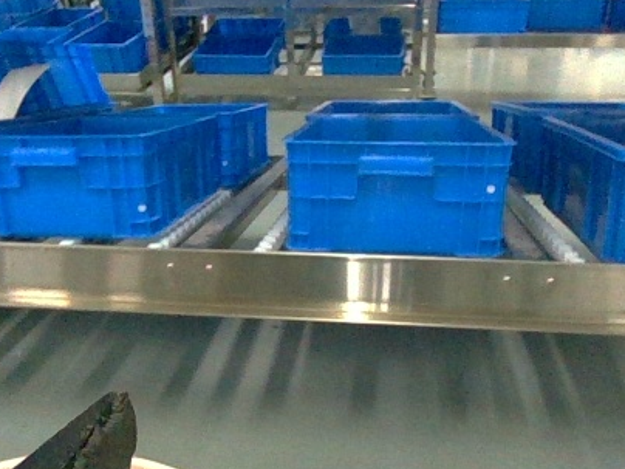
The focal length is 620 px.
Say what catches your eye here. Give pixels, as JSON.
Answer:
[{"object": "silver steel shelf rail", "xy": [300, 285]}]

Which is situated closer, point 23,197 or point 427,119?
point 23,197

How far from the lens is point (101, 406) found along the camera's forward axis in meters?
0.099

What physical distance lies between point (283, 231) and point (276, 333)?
0.571 m

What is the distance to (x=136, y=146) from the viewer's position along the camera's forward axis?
0.951 m

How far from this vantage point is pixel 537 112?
124.4 centimetres

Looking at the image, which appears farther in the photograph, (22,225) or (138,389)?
(138,389)

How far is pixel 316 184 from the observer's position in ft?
2.947

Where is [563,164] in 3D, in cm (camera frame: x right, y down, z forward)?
(42.0, -11.5, 104.8)

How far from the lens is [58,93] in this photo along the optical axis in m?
1.571

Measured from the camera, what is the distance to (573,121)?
1.259 m

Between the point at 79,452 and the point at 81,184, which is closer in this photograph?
the point at 79,452

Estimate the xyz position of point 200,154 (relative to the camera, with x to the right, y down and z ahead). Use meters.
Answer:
(-0.222, -0.157, 1.246)

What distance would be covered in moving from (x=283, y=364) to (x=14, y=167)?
755 mm

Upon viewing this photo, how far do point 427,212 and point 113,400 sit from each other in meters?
0.823

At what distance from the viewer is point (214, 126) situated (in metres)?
1.360

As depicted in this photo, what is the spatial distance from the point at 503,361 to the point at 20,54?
1.337 meters

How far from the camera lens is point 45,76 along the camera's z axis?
1.534 metres
